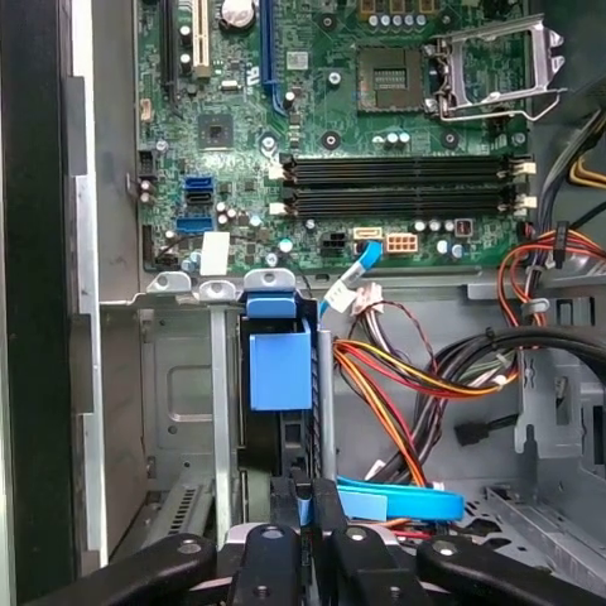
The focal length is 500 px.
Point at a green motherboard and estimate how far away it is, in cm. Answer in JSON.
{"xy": [258, 89], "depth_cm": 31.3}
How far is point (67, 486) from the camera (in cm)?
15.5
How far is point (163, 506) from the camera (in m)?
0.28
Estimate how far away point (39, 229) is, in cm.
15.5
